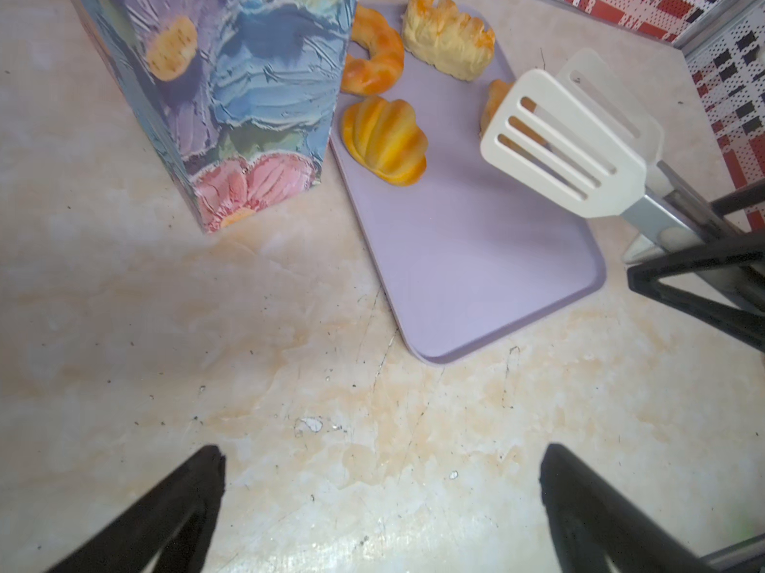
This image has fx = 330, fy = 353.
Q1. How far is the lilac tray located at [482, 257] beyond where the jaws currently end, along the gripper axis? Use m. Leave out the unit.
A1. 0.250

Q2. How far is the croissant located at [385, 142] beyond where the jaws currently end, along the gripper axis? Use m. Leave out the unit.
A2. 0.255

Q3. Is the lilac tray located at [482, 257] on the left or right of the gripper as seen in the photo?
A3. right

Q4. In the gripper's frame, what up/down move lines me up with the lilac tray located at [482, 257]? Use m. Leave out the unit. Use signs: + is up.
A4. -0.045

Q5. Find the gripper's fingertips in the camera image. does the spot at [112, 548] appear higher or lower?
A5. lower

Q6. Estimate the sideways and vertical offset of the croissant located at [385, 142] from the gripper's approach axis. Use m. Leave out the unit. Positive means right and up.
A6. [0.008, 0.058]

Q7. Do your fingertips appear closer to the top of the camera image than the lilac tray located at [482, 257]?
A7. no

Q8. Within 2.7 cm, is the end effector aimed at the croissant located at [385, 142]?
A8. no

